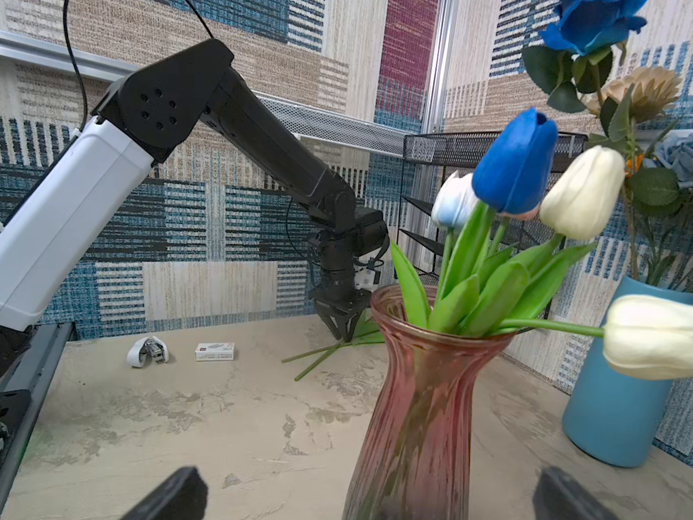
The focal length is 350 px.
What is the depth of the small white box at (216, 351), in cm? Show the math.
True size ≈ 6.0 cm
Edge pixels: (195, 351), (233, 351)
Apparent size = 233 − 195 = 38 px
Distance = focal length × true size ÷ apparent size = 350 × 6.0 ÷ 38 = 55.3 cm
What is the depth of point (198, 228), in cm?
68.1
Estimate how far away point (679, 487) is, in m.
0.42
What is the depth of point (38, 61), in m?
0.49
